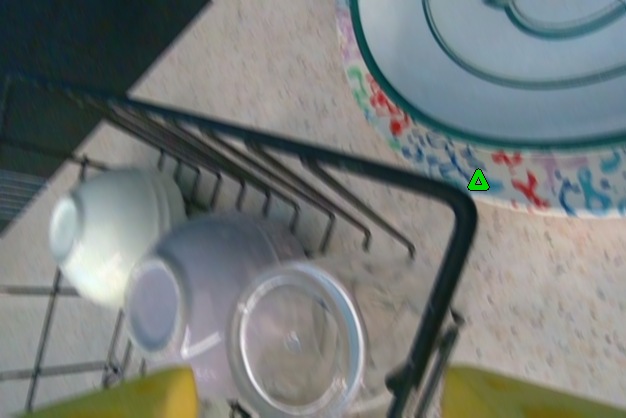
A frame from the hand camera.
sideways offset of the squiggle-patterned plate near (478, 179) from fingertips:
7.3 centimeters to the right.
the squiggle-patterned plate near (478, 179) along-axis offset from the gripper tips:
10.7 centimeters.
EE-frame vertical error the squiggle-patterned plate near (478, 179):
1.4 centimeters up.
